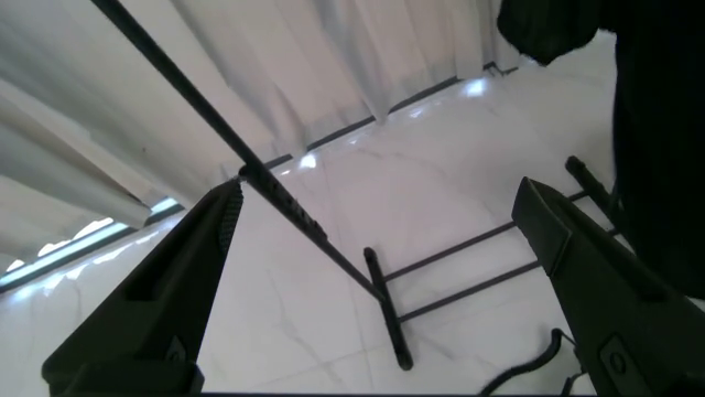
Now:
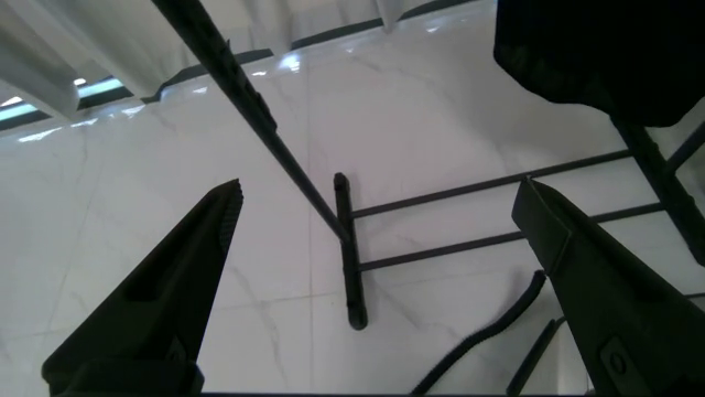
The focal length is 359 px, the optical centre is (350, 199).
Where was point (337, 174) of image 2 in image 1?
[366, 249]
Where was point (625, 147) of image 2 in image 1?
[581, 189]
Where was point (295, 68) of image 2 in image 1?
[313, 166]
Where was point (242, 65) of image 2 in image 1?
[271, 169]
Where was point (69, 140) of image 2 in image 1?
[139, 255]
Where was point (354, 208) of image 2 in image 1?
[384, 274]
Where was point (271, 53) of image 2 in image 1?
[291, 156]
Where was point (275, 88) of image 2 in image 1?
[300, 184]
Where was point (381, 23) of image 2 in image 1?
[374, 119]
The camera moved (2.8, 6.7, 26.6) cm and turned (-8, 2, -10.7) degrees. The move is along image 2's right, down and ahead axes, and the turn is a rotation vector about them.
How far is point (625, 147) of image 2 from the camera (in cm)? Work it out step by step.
Same point in image 1: (581, 189)
Lens distortion: small
With the camera's turn undone = (581, 189) rotated by (8, -2, 10.7) degrees = (567, 181)
Parallax in x = 567 - 625 = -58 px
Pixels from centre = 567 - 350 = 217 px
Depth = (focal length · move right - pixels from centre · move ahead) / parallax = (359 · 2.8 - 217 · 26.6) / (-58) = (1005.2 - 5772.2) / (-58) = -4767 / (-58) = 82.2 cm
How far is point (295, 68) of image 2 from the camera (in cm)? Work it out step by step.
Same point in image 1: (313, 166)
Lens distortion: small
With the camera's turn undone = (313, 166) rotated by (8, -2, 10.7) degrees = (311, 107)
Parallax in y = 107 - 68 = 39 px
Pixels from centre = 107 - 199 = -92 px
Depth = (focal length · move down - pixels from centre · move ahead) / parallax = (359 · 6.7 - (-92) · 26.6) / 39 = (2405.3 - (-2447.2)) / 39 = 4852.5 / 39 = 124.4 cm
